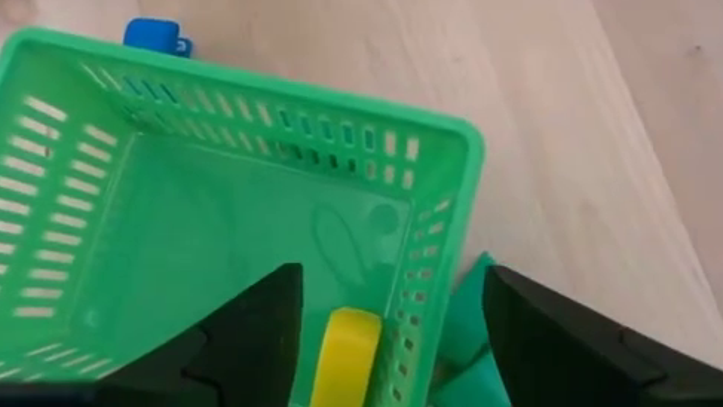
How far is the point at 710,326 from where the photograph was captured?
6.61 inches

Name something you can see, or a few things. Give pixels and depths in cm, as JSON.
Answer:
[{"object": "yellow stapler", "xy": [345, 367], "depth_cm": 15.0}]

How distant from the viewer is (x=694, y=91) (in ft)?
0.605

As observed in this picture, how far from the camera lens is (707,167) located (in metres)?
0.179

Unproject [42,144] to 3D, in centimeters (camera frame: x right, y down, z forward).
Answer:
(-10.9, -2.0, 16.1)

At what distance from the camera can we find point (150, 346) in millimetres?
181

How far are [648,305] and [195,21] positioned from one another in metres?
0.211

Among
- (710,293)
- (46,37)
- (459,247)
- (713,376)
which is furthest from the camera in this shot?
(710,293)

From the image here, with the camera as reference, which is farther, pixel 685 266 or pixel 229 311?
pixel 685 266

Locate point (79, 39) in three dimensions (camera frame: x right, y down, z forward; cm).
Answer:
(-8.6, -5.0, 14.4)

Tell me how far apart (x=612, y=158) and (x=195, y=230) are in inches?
6.39

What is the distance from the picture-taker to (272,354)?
7.8 centimetres

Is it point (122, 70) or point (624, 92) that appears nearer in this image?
point (122, 70)

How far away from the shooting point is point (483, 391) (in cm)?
15.9

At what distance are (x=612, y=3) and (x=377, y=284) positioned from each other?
0.479 ft

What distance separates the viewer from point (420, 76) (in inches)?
7.64

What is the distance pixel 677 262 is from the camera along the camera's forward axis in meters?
0.173

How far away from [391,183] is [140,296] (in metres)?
0.106
